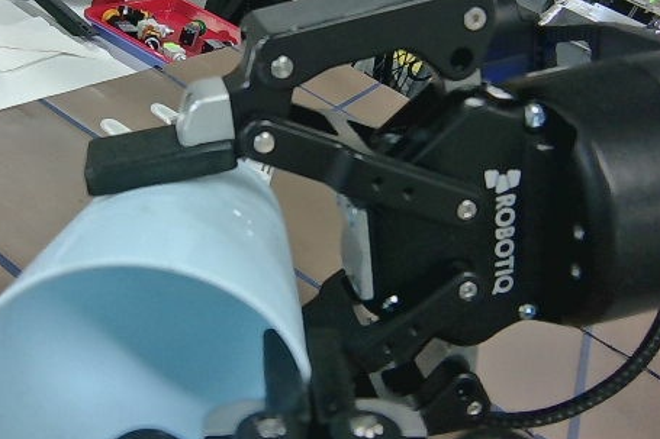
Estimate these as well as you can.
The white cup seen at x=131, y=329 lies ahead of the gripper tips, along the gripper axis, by 26 millimetres.
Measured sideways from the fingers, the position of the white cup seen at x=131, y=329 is 48 millimetres left.
